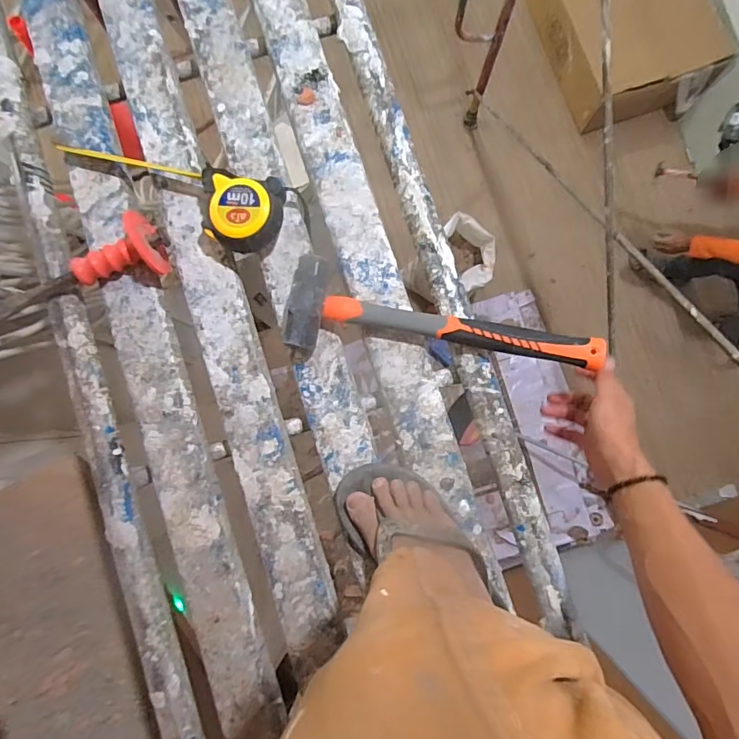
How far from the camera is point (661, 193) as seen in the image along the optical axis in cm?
244.4

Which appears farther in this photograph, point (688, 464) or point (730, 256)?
point (688, 464)

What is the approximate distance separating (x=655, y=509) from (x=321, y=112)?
578mm

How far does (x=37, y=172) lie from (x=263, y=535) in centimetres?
54.9

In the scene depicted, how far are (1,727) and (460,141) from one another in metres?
2.533

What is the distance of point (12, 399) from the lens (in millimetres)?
875

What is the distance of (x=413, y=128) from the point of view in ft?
7.542

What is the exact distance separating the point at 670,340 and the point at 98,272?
7.838 feet

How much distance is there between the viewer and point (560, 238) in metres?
2.200

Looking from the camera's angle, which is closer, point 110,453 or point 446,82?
point 110,453

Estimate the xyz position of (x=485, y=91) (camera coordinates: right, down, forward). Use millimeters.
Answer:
(506, -1210, 2095)

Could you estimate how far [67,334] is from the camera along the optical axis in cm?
59.2

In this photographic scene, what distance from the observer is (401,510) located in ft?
1.780

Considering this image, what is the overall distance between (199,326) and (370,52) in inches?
16.12

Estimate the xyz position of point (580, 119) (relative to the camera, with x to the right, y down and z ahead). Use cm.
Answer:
(102.3, -120.9, 233.0)

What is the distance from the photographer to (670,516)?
42.2 centimetres

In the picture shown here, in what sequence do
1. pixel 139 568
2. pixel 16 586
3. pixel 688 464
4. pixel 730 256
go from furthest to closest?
pixel 688 464 → pixel 730 256 → pixel 16 586 → pixel 139 568

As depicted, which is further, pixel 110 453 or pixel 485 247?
pixel 485 247

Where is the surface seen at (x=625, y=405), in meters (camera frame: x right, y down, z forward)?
(0.284, 0.040, 0.536)

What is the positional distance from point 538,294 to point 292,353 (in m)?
2.010

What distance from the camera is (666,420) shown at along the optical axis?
2267mm

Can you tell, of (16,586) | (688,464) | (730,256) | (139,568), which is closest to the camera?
(139,568)

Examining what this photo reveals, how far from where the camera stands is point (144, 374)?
1.913 feet
